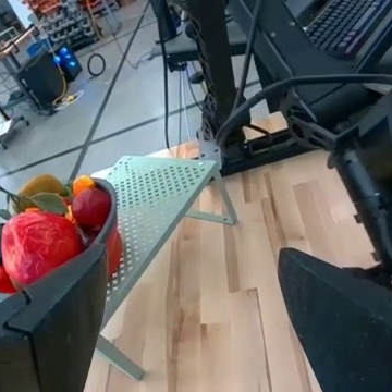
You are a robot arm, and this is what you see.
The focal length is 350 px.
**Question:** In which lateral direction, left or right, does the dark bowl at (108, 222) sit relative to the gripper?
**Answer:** Left

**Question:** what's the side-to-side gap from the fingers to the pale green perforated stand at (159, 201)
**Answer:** Left 1.5 cm

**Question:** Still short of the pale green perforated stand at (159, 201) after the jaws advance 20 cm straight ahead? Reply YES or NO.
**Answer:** YES

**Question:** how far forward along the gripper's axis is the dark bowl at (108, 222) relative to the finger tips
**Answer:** 27.4 cm

